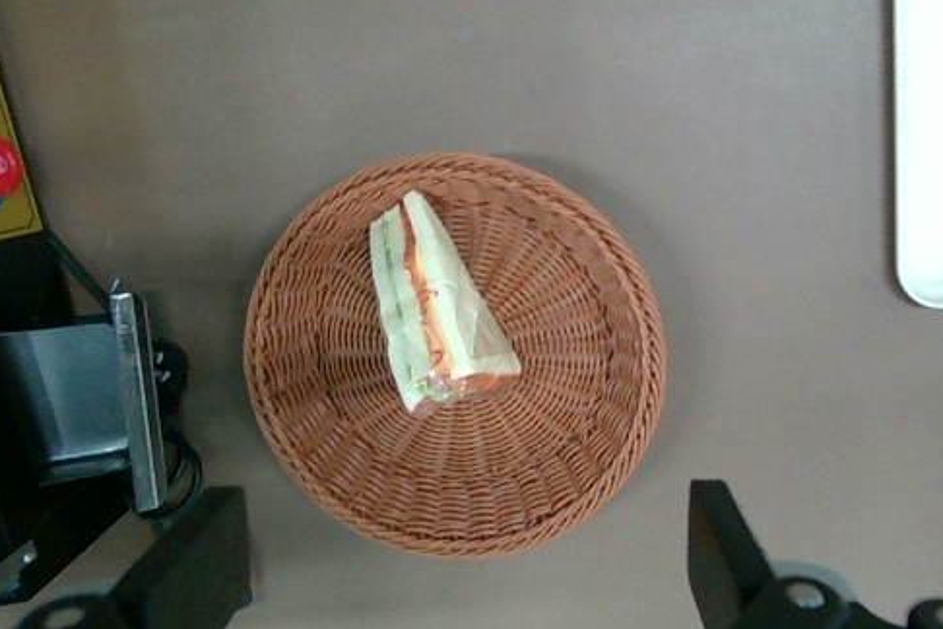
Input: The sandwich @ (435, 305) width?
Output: roughly 0.066 m
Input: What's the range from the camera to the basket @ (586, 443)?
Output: The depth is 0.560 m.
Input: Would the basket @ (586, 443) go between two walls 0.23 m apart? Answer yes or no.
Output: No
